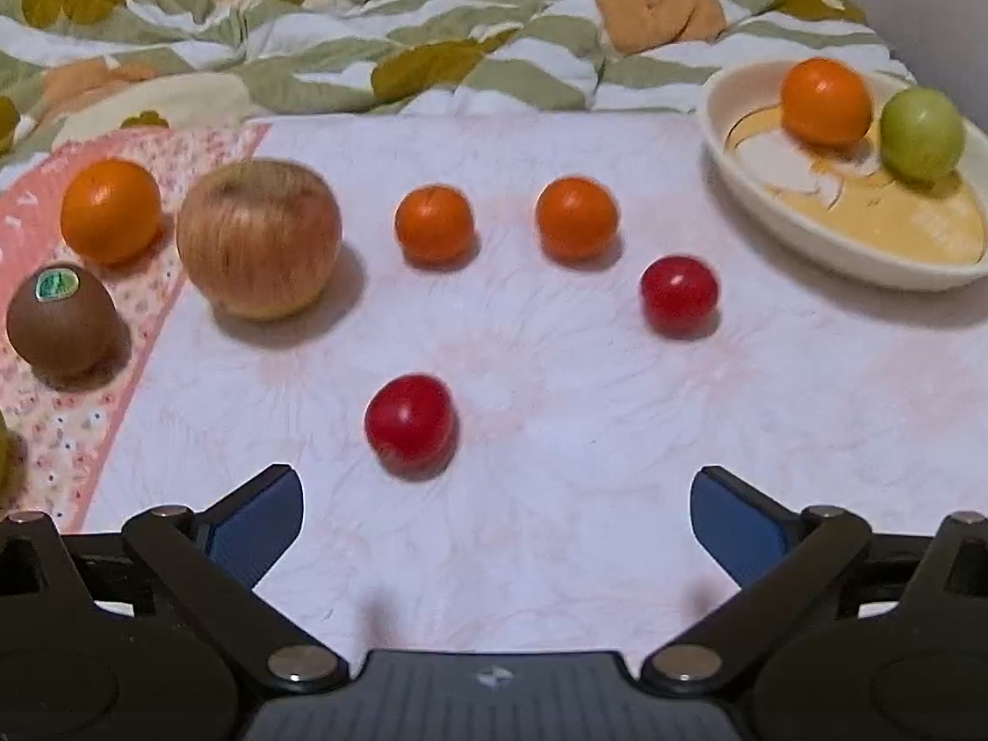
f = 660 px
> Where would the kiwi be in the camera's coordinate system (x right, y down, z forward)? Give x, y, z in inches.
(-7.3, 0.0, 9.5)
